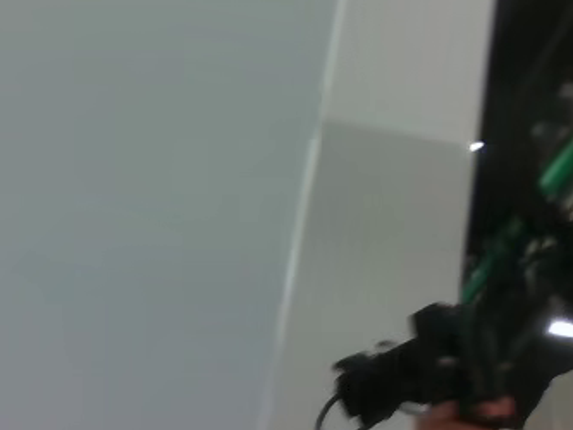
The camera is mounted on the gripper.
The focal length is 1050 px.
The camera depth at point (465, 178) is 2065 millimeters.
Point (391, 391) lies at roughly 990 millimeters from the camera.
The camera sees point (358, 229) at a depth of 2007 millimeters.
The segment joining point (391, 391) and point (36, 95) has a length of 424 millimeters.
Point (441, 386) sits 967 millimeters from the camera.
Point (465, 178) lies at a distance from point (358, 229) of about 235 millimeters.
The distance between the lens and point (36, 95) is 940 millimeters.
